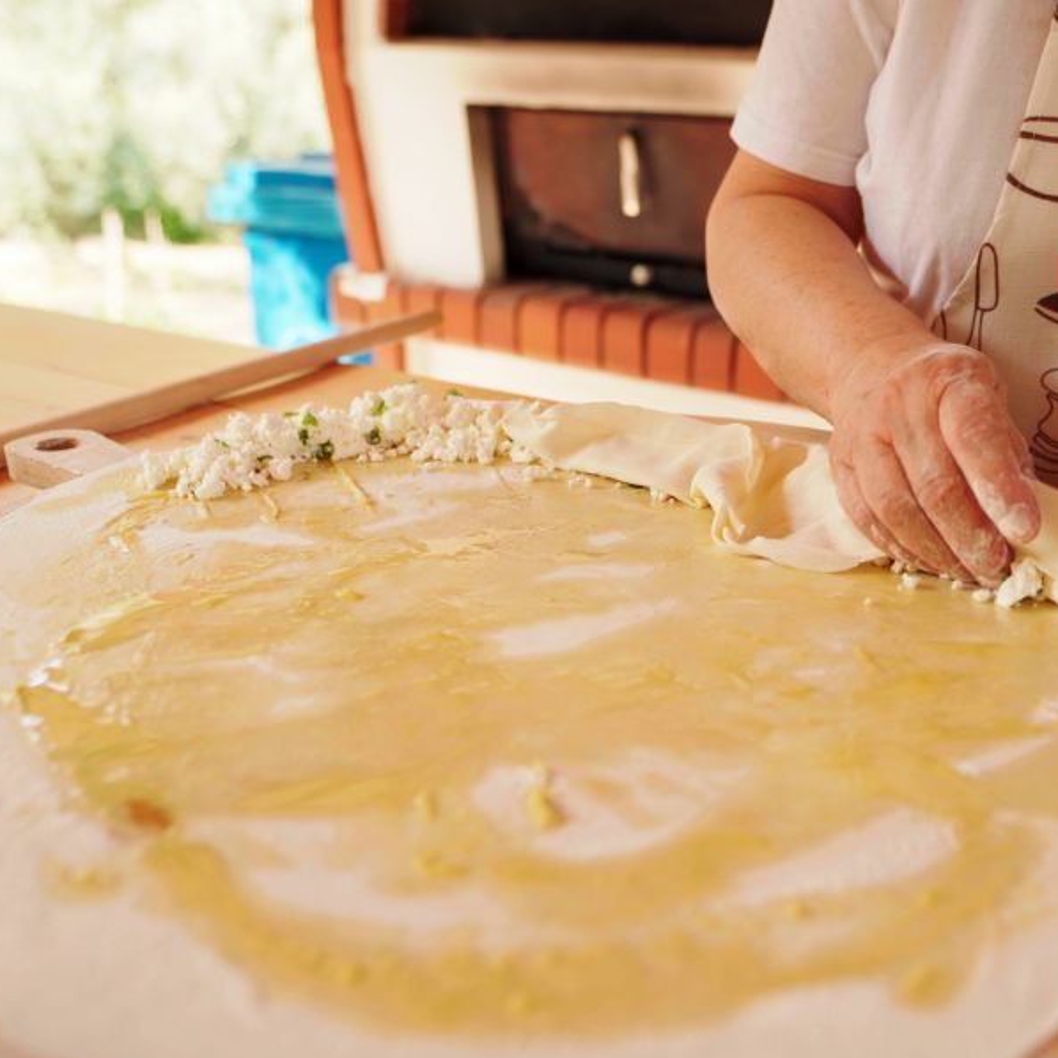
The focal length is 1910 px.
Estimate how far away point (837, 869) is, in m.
1.50
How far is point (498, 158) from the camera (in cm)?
421.9
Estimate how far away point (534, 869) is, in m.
1.50
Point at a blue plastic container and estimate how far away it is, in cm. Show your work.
Pixel: (286, 243)
Edges: (273, 162), (302, 342)
Span in the image = √((302 − 273)² + (342 − 162)²) = 182 px
True span ≈ 45.0 cm
Distance = focal length × true span ÷ span in the image = 1910 × 45.0 ÷ 182 = 472.3 cm
